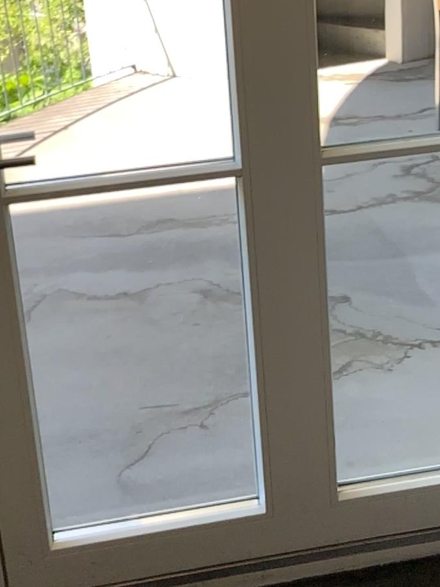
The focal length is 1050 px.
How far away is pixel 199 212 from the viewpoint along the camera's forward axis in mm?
4424

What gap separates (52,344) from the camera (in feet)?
11.2

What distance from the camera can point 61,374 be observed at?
3.22m

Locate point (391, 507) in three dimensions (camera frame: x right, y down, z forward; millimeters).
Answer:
(380, 468, 2412)

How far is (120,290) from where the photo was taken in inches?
148

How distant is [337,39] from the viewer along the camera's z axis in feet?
13.4

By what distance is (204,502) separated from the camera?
2.59 metres

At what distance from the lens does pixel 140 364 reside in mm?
3263

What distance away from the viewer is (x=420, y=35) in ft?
11.5

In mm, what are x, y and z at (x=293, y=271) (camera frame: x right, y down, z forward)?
(147, -46, 2131)

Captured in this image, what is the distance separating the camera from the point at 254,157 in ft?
6.65
